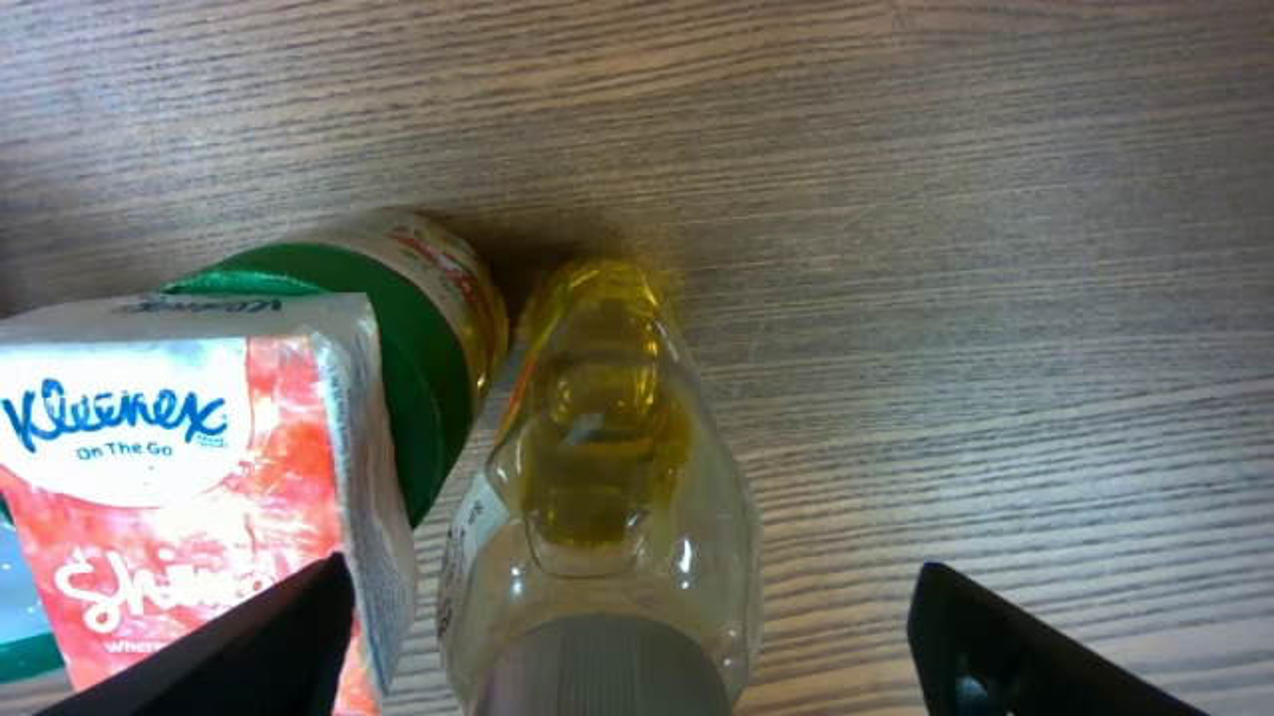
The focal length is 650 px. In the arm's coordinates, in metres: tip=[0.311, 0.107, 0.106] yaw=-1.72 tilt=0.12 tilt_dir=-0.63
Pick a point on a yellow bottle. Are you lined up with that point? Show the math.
Yellow bottle: pixel (568, 549)
Going straight down, the gripper lands at: (628, 588)
Error right in the picture ≈ -0.009 m
Error up in the picture ≈ 0.004 m
Picture right, in the arm's axes = (cos(yaw), sin(yaw)) = (cos(-1.72), sin(-1.72)) = (-0.149, -0.989)
Picture up, in the arm's axes = (-sin(yaw), cos(yaw)) = (0.989, -0.149)
Move = error right · picture right + error up · picture up = -0.009 · (-0.149, -0.989) + 0.004 · (0.989, -0.149) = (0.005, 0.008) m
Target = tip + move = (0.311, 0.107) + (0.005, 0.008) = (0.316, 0.115) m
Distance to move = √(0.005² + 0.008²) = 0.009 m
Lined up (within 0.02 m)? 0.009 < 0.02, so yes
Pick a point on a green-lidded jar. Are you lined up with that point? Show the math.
Green-lidded jar: pixel (383, 255)
Going straight down, the gripper lands at: (628, 588)
Error right in the picture ≈ -0.050 m
Error up in the picture ≈ 0.040 m
Picture right, in the arm's axes = (cos(yaw), sin(yaw)) = (cos(-1.72), sin(-1.72)) = (-0.149, -0.989)
Picture up, in the arm's axes = (-sin(yaw), cos(yaw)) = (0.989, -0.149)
Move = error right · picture right + error up · picture up = -0.050 · (-0.149, -0.989) + 0.040 · (0.989, -0.149) = (0.047, 0.043) m
Target = tip + move = (0.311, 0.107) + (0.047, 0.043) = (0.358, 0.150) m
Distance to move = √(0.047² + 0.043²) = 0.064 m
Lined up (within 0.02 m)? 0.064 ≥ 0.02, so no
